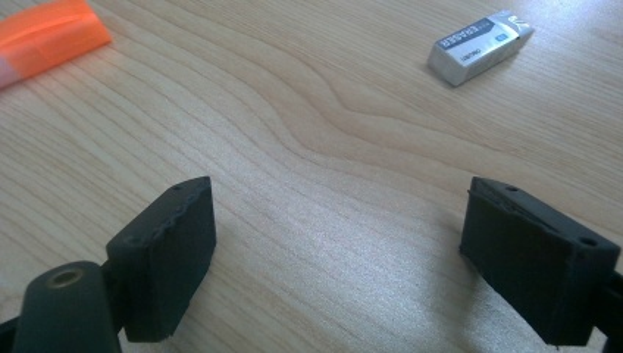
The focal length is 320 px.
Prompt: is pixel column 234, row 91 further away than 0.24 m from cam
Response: no

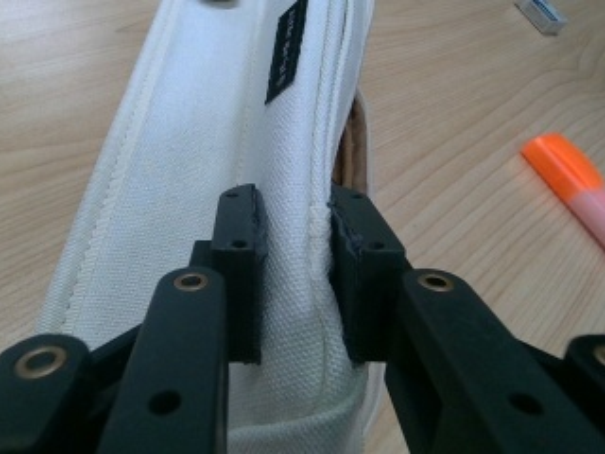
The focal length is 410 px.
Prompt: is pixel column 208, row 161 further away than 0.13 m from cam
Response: yes

